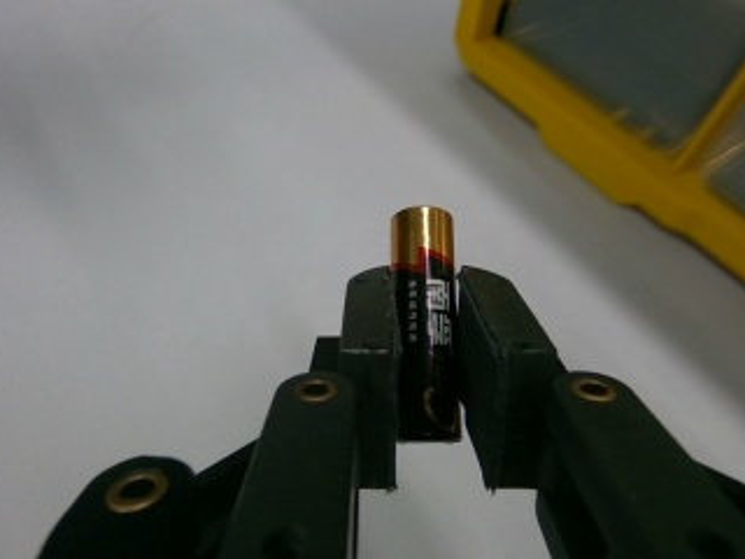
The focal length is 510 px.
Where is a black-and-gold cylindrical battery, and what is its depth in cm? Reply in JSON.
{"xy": [422, 273], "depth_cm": 8.9}
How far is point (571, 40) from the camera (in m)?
0.234
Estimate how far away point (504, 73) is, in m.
0.255
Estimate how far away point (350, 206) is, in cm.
22.5
